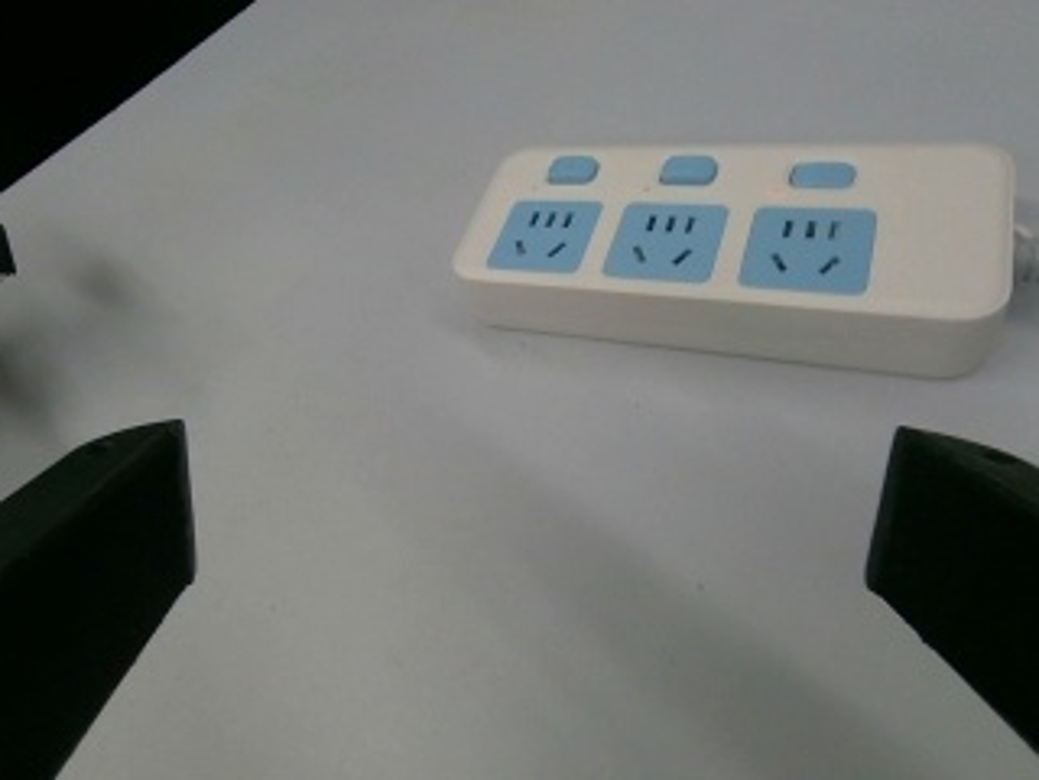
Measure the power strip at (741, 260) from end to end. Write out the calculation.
Physical size ~ 16.2 cm
Endpoints: (456, 260), (1011, 260)
Size in pixels = 1011 - 456 = 555 px
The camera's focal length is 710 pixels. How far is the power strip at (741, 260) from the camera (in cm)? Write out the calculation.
Depth = focal length * physical size / size in pixels = 710 * 16.2 / 555 = 20.7 cm
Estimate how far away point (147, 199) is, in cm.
41.3
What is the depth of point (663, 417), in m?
0.224
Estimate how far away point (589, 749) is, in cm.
17.9
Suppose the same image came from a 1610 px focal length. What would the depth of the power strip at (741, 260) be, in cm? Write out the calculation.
Depth = focal length * physical size / size in pixels = 1610 * 16.2 / 555 = 47.0 cm
